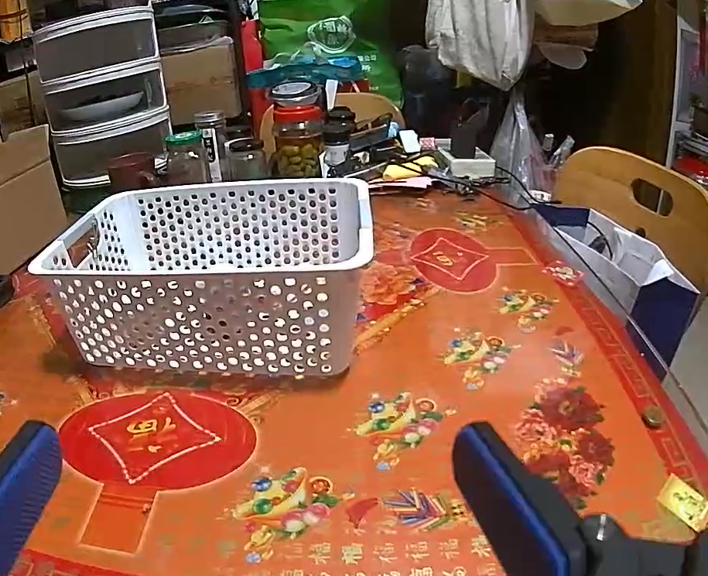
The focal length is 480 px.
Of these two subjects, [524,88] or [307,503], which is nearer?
[307,503]

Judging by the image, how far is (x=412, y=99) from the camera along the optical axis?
1.373 m

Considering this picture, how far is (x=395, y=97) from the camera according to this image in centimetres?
134.0

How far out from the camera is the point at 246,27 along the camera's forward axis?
4.085 ft

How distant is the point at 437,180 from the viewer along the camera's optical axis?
2.806ft

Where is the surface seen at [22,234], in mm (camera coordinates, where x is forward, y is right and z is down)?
(630, -529, -90)

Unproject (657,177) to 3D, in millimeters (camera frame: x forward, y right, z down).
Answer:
(747, 582, -199)

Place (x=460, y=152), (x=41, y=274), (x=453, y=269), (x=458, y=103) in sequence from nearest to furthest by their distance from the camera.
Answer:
(x=41, y=274) → (x=453, y=269) → (x=460, y=152) → (x=458, y=103)

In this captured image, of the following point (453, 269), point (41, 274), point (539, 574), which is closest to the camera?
point (539, 574)

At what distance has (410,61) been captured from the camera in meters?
1.339

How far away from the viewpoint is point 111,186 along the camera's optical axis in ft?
2.386

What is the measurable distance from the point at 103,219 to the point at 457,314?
416 millimetres

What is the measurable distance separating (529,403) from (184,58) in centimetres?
115.7

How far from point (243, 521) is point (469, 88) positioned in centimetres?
135.1

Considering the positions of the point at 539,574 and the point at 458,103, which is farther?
the point at 458,103

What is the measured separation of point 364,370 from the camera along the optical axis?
440mm

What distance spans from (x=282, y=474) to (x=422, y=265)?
0.353 m

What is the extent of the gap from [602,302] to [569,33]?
75.5 cm

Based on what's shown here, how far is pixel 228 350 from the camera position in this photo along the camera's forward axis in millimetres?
396

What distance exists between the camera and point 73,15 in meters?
0.675

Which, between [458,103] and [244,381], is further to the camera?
[458,103]

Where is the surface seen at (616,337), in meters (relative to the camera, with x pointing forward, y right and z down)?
(0.475, 0.298, 0.054)

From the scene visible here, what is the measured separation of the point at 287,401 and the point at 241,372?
5.1cm
